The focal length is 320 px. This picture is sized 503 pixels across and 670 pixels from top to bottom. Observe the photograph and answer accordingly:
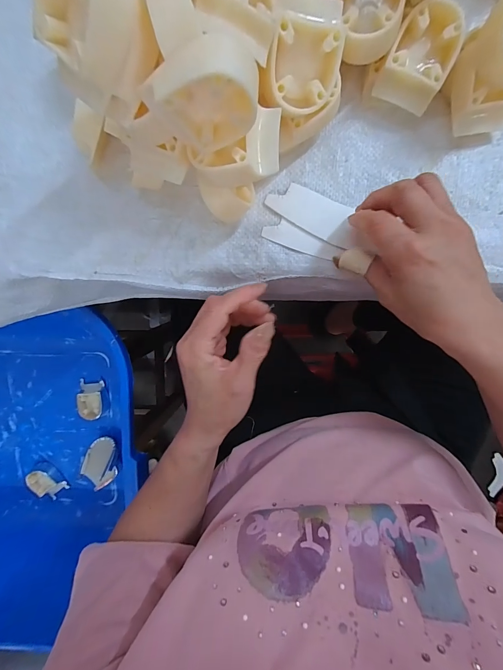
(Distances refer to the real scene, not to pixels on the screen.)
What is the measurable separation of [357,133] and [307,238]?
0.319 feet

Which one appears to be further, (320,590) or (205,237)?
(205,237)

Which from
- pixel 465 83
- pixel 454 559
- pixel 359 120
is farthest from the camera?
pixel 359 120

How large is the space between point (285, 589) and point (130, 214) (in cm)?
31.1

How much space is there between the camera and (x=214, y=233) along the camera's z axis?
0.939 ft

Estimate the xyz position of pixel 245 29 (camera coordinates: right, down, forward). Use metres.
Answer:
(-0.003, -0.176, 0.185)

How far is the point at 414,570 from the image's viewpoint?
19.3 cm

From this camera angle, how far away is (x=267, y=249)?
28.6cm

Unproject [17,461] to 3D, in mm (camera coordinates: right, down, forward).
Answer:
(-442, 239, 606)

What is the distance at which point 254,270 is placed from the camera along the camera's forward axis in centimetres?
29.2

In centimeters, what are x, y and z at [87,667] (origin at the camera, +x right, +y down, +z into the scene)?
(-9.0, 18.3, 17.6)

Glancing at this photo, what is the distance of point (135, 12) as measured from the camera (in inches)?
6.40

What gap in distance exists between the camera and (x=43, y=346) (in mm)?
570

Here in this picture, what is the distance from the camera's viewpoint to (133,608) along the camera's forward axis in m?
0.21

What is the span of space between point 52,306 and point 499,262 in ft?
1.39

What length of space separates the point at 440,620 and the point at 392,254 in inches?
8.38

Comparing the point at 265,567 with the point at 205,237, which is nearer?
the point at 265,567

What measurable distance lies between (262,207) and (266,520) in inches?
9.84

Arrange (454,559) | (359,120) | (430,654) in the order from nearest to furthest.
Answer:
(430,654) < (454,559) < (359,120)

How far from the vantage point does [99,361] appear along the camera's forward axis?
22.66 inches

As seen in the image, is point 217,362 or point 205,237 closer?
point 217,362

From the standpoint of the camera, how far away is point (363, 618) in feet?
0.60

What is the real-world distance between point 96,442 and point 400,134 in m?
0.61
